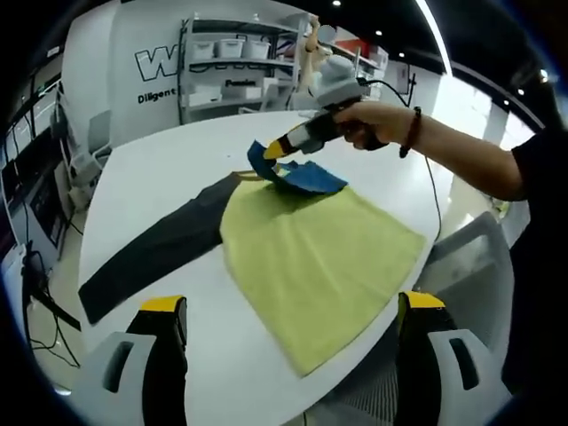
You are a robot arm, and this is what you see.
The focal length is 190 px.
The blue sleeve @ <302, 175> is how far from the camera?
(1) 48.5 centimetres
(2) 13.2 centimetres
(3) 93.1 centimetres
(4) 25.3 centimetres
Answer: (1)
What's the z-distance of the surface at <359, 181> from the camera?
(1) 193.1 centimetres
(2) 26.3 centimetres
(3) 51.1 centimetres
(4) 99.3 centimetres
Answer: (3)
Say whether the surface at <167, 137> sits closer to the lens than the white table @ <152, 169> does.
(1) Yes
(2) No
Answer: (2)
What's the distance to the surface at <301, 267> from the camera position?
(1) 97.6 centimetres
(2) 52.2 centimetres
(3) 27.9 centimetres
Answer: (3)
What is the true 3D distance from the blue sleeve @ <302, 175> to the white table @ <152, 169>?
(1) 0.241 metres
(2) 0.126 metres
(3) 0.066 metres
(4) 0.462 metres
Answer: (4)
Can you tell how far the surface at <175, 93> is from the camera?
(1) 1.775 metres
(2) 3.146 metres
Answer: (1)
